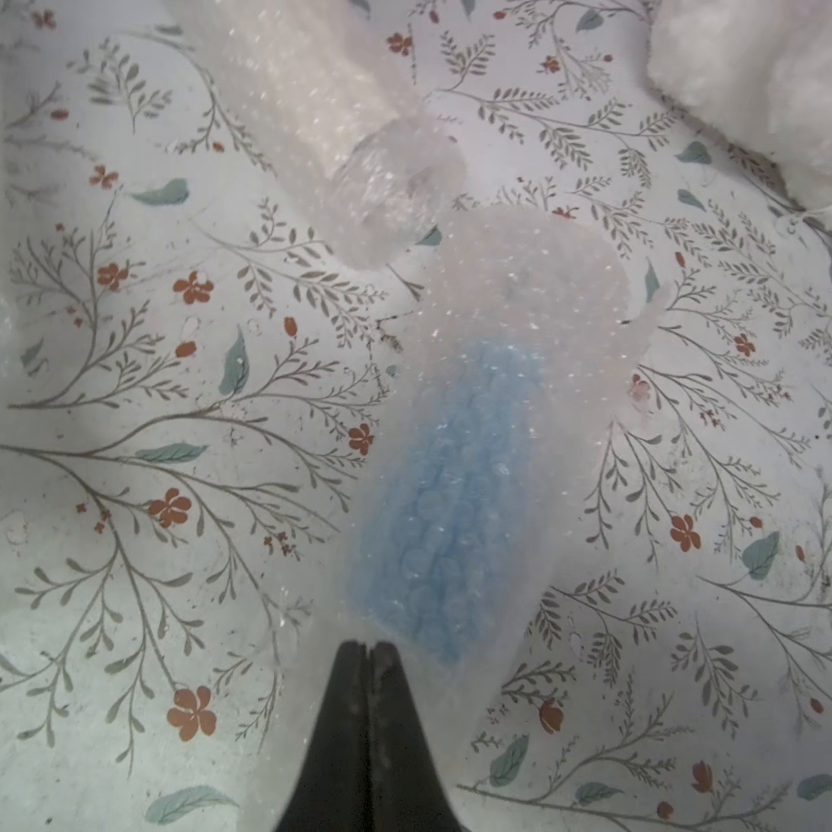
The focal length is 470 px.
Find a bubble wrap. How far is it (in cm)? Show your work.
Location: (371, 171)
Edge pixels: (257, 146), (389, 52)
Size in pixels = √((389 - 257)² + (146 - 52)²) = 162 px
Real size ≈ 7.2 cm
Distance = focal length · real size / size in pixels = 470 · 7.2 / 162 = 20.9 cm
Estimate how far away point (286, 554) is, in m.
0.204
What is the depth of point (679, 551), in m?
0.248
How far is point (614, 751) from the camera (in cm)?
21.5
